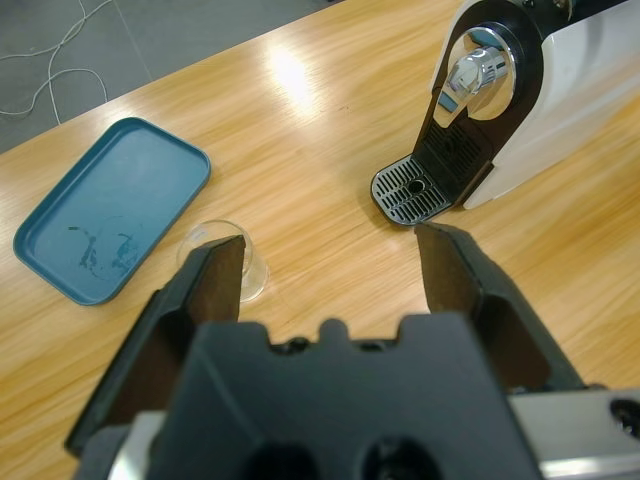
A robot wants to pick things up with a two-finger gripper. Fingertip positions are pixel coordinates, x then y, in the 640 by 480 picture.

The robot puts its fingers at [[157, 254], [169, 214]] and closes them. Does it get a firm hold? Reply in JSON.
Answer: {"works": false, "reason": "slips"}

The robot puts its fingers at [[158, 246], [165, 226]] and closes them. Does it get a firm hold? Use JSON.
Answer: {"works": false, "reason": "slips"}

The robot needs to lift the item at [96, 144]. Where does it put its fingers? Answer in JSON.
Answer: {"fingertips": [[66, 167], [86, 182]]}

